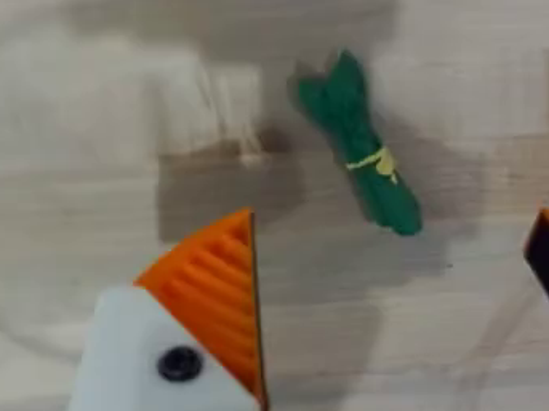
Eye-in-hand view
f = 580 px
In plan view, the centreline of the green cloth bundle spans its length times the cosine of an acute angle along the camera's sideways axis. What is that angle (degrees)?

58 degrees

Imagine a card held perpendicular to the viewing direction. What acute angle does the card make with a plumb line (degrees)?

83 degrees

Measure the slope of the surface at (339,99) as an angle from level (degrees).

7 degrees

